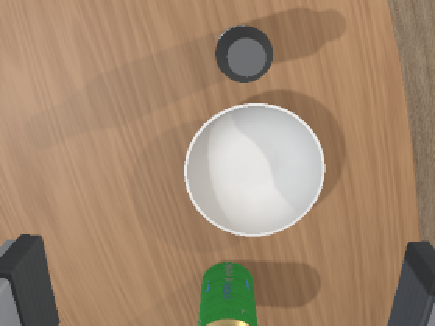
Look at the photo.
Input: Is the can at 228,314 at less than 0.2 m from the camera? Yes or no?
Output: no
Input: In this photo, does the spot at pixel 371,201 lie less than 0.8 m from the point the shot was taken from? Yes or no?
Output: yes
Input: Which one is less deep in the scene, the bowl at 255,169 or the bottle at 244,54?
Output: bottle
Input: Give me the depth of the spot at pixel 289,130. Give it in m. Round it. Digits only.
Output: 0.46
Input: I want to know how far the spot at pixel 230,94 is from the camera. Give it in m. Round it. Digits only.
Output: 0.47
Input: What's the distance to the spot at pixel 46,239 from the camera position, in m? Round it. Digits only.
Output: 0.53
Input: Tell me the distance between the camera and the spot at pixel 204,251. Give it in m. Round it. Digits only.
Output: 0.53
